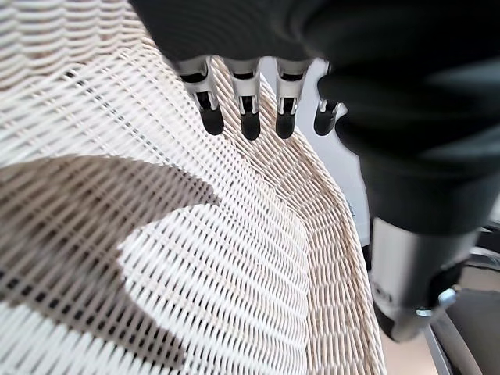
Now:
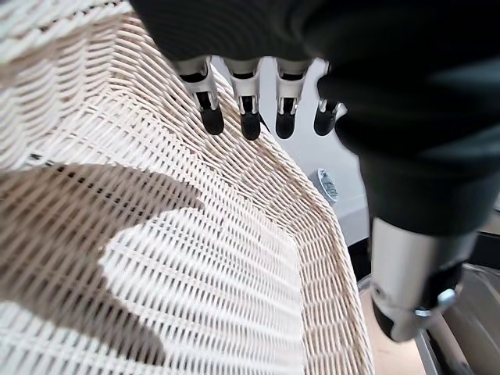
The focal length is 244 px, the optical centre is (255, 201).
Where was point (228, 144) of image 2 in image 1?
hidden
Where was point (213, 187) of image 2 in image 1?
[228, 156]
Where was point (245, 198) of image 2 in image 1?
[257, 172]
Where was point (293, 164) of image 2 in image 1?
[305, 140]
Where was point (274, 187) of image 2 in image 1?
[285, 164]
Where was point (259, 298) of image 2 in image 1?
[262, 262]
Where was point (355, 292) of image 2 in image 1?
[365, 274]
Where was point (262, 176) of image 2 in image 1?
[274, 151]
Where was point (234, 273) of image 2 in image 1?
[238, 232]
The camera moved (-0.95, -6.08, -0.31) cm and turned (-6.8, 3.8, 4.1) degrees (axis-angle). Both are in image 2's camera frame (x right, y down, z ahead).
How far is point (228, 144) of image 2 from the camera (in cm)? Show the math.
Same point in image 1: hidden, so can't triangulate
Estimated depth ≈ 24.0 cm
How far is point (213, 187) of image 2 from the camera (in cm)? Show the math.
Same point in image 1: (228, 156)
Lens distortion: small
Corrected for the turn = (228, 156) rotated by (6.8, -3.8, -4.1) degrees = (206, 127)
Disparity in y = 127 − 187 = -60 px
Pixels from centre = 127 − 201 = -74 px
Depth = (focal length × move down − pixels from centre × move ahead) ÷ disparity = (244 × (-6.08) − (-74) × (-0.31)) ÷ (-60) = (-1483.52 − 22.94) ÷ (-60) = -1506.46 ÷ (-60) = 25.1 cm
